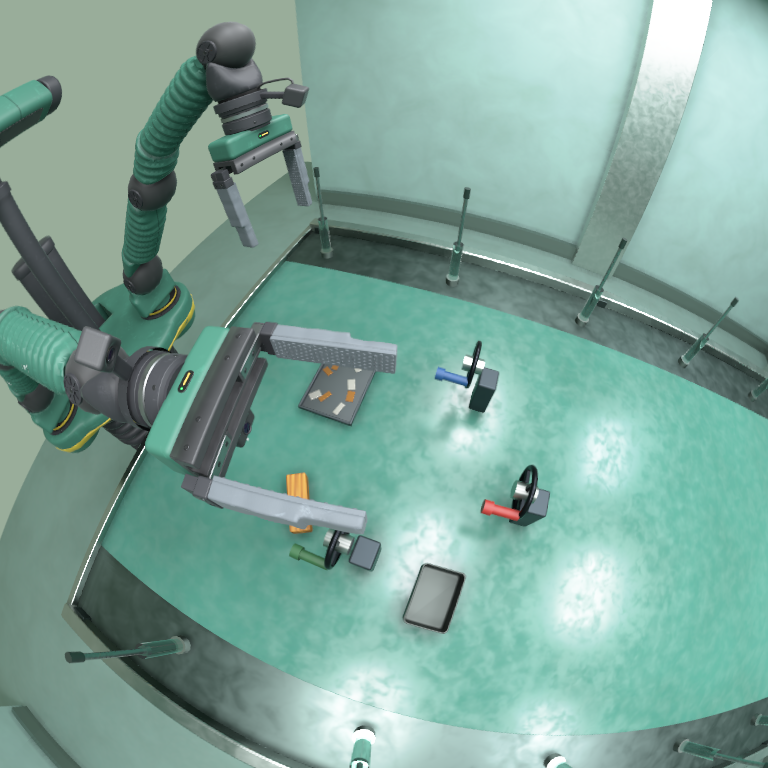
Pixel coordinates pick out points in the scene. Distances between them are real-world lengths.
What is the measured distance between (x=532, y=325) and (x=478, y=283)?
0.237 m

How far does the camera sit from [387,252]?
3.890ft

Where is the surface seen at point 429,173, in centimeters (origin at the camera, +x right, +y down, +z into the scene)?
(38.2, -176.8, 249.4)

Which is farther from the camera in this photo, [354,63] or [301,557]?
[354,63]

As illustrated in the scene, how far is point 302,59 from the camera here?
184.4 cm

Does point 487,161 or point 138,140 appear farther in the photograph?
point 487,161

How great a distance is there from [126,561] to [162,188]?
82.5 centimetres

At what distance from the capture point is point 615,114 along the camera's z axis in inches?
58.09

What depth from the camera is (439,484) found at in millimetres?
730

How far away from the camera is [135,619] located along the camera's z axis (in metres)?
0.521

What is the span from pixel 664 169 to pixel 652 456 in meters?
2.410

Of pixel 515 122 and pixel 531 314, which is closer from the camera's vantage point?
pixel 531 314

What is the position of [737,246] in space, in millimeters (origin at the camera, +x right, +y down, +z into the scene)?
(3027, -1177, 1631)

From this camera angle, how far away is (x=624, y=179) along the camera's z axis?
5.763 ft

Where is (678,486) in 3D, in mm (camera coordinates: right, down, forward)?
(830, 289, 685)

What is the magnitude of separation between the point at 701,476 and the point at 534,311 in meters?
0.771

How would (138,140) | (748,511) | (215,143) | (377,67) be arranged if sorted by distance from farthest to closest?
(377,67) → (748,511) → (138,140) → (215,143)

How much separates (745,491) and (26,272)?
215.6 centimetres

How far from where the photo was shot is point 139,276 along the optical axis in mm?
637

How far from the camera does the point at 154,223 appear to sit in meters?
0.506

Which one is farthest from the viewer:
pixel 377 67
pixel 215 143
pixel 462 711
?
pixel 377 67

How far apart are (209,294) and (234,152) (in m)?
2.372

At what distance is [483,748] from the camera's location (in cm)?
39.4
